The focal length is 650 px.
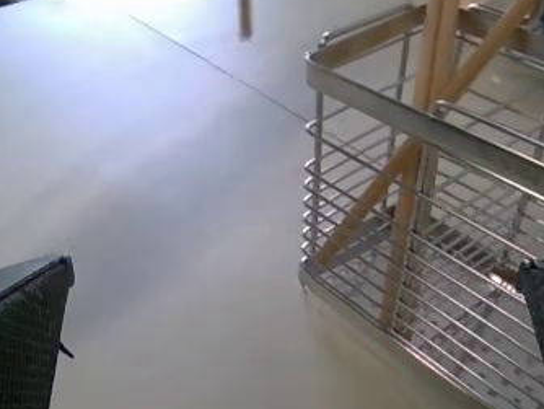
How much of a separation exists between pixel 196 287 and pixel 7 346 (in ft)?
0.956

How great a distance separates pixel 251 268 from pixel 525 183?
19.8 cm

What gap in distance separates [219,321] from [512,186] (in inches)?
7.07

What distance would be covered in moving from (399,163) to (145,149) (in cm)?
24.1

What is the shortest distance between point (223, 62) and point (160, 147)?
14.4cm

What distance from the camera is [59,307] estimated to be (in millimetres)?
93

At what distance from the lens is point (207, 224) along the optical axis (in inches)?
15.96

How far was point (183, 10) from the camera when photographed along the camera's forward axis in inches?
26.82

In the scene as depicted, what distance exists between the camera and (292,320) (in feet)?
1.128

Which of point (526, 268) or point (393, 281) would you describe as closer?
point (526, 268)

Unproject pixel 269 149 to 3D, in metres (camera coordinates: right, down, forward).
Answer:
(-0.003, -0.040, 0.475)

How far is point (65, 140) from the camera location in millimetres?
480

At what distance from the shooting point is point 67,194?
42.7 centimetres

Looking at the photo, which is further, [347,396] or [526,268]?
[347,396]

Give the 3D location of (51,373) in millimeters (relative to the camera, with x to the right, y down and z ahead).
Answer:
(-31, 24, 87)

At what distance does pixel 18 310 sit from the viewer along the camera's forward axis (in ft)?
0.251

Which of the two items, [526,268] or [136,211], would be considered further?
[136,211]

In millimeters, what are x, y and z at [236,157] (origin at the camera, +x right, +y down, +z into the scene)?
(-26, -34, 466)

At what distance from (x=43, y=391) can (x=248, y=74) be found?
1.656 feet

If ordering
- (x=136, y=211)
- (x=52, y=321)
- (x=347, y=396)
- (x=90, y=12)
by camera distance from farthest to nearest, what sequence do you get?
(x=90, y=12), (x=136, y=211), (x=347, y=396), (x=52, y=321)

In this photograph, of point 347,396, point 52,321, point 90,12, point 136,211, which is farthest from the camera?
point 90,12

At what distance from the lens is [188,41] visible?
2.036ft

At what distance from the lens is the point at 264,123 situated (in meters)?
0.505
